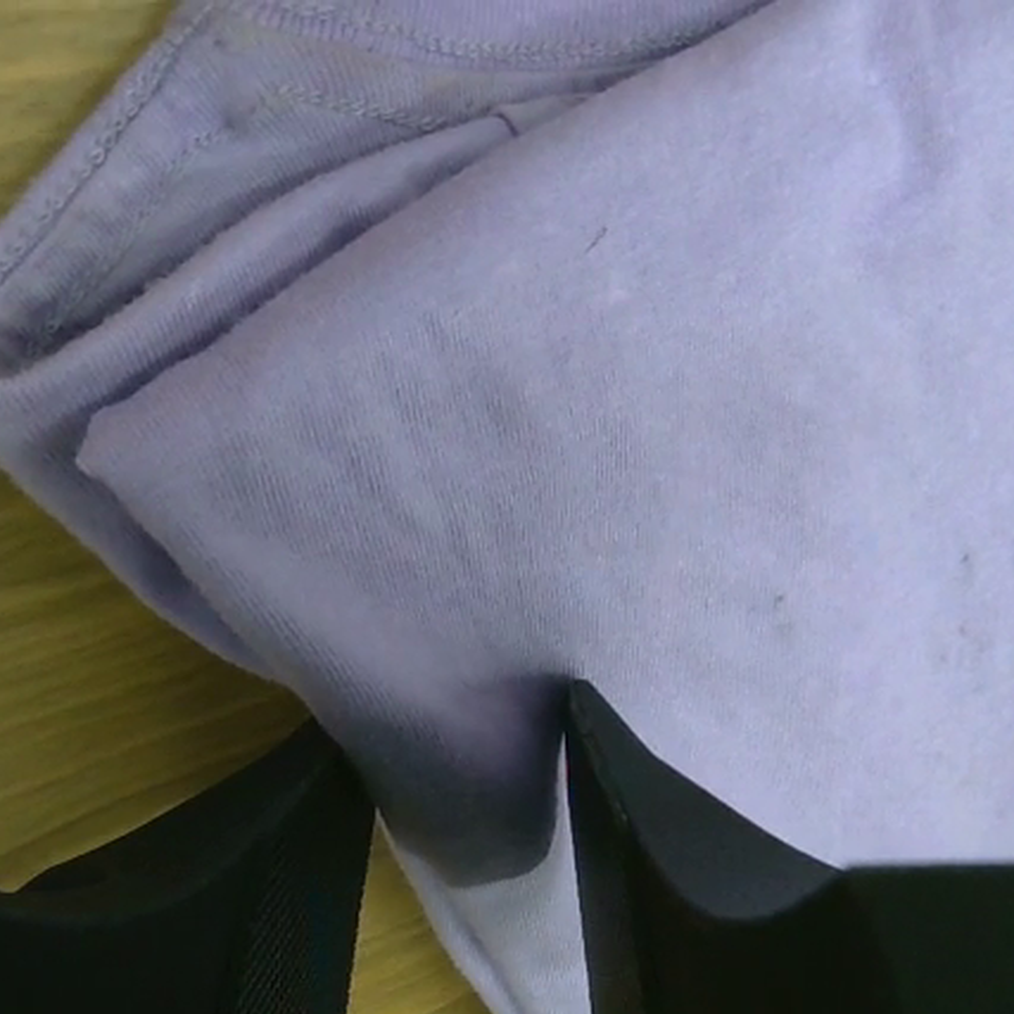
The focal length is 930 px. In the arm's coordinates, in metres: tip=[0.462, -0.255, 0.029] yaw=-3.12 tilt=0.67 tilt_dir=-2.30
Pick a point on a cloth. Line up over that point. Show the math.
Cloth: at (770, 369)
Spot straight below the gripper: (465, 698)
Offset right in the image ≈ 0.051 m
Offset up in the image ≈ 0.049 m
Image right, in the arm's axes = (cos(yaw), sin(yaw)) = (cos(-3.12), sin(-3.12)) = (-1.000, -0.022)
Image up, in the arm's axes = (-sin(yaw), cos(yaw)) = (0.022, -1.000)
Move = offset right × image right + offset up × image up = 0.051 × (-1.000, -0.022) + 0.049 × (0.022, -1.000) = (-0.050, -0.050) m
Goal = tip + move = (0.462, -0.255) + (-0.050, -0.050) = (0.412, -0.305) m
Length of the move = √((-0.050)² + (-0.050)²) = 0.071 m
Lined up before the move (within 0.02 m)? 0.071 ≥ 0.02, so no
